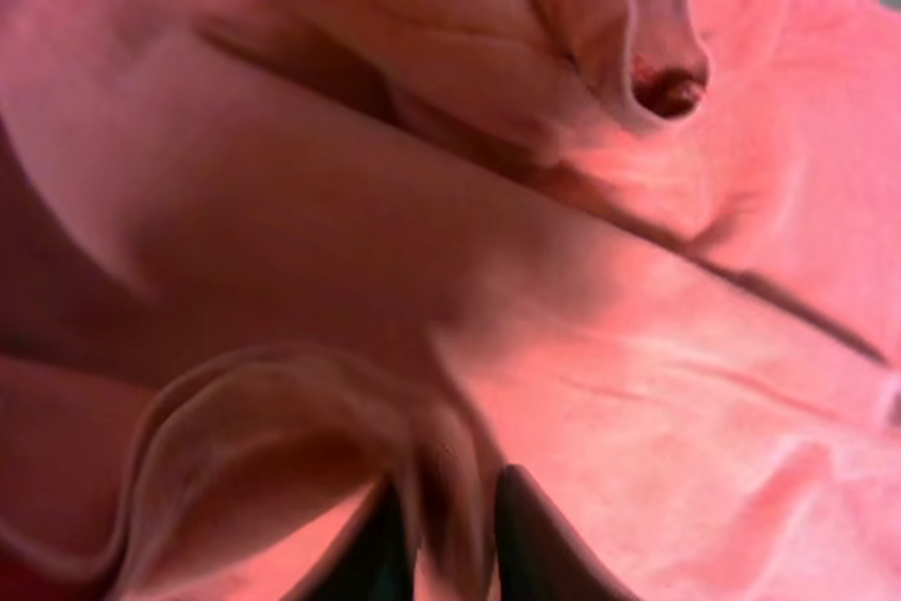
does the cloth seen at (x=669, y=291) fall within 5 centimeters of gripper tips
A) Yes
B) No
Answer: B) No
